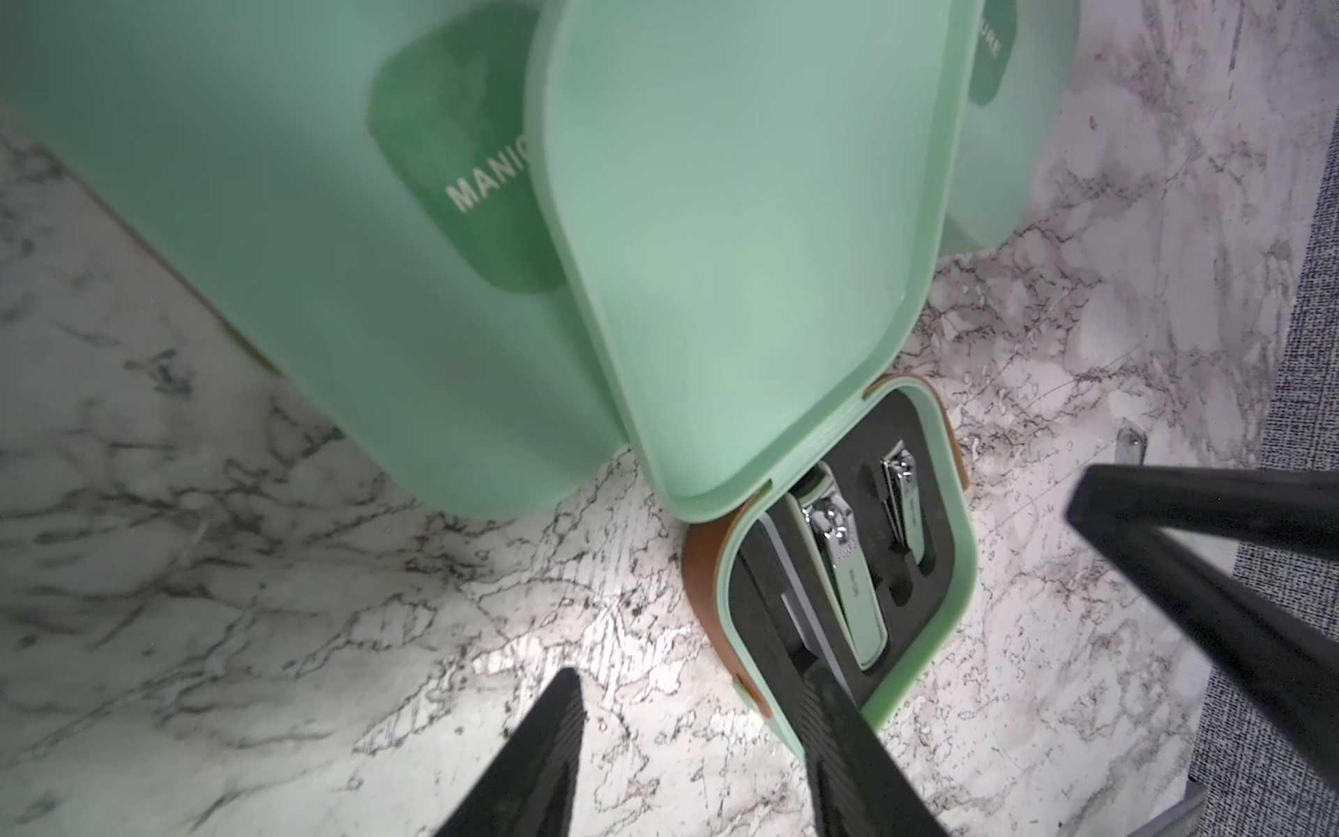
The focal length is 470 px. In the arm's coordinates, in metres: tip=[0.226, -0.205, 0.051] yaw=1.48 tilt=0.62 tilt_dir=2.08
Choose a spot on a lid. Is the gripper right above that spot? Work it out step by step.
Lid: pixel (741, 134)
Spot straight below the gripper: (606, 602)
Offset right in the image ≈ 0.005 m
Offset up in the image ≈ 0.097 m
Image right, in the arm's axes = (cos(yaw), sin(yaw)) = (cos(1.48), sin(1.48)) = (0.091, 0.996)
Image up, in the arm's axes = (-sin(yaw), cos(yaw)) = (-0.996, 0.091)
Move = offset right * image right + offset up * image up = 0.005 * (0.091, 0.996) + 0.097 * (-0.996, 0.091) = (-0.096, 0.014) m
Goal = tip + move = (0.226, -0.205) + (-0.096, 0.014) = (0.130, -0.191) m
Length of the move = sqrt((-0.096)^2 + 0.014^2) = 0.097 m
Lined up (within 0.02 m)? 0.097 >= 0.02, so no
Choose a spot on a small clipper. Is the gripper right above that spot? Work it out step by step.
Small clipper: pixel (899, 463)
Spot straight below the gripper: (606, 602)
Offset right in the image ≈ 0.103 m
Offset up in the image ≈ 0.028 m
Image right, in the arm's axes = (cos(yaw), sin(yaw)) = (cos(1.48), sin(1.48)) = (0.091, 0.996)
Image up, in the arm's axes = (-sin(yaw), cos(yaw)) = (-0.996, 0.091)
Move = offset right * image right + offset up * image up = 0.103 * (0.091, 0.996) + 0.028 * (-0.996, 0.091) = (-0.019, 0.105) m
Goal = tip + move = (0.226, -0.205) + (-0.019, 0.105) = (0.207, -0.100) m
Length of the move = sqrt((-0.019)^2 + 0.105^2) = 0.107 m
Lined up (within 0.02 m)? 0.107 >= 0.02, so no
